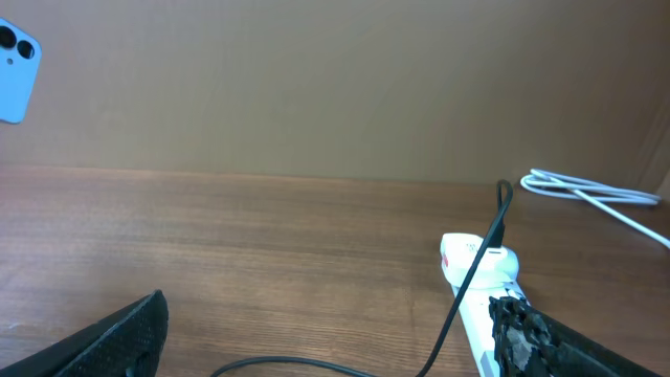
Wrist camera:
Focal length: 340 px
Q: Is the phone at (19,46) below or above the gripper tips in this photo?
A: above
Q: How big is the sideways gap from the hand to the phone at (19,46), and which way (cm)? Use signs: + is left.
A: +23.1
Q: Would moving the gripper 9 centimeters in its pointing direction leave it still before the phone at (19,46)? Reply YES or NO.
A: YES
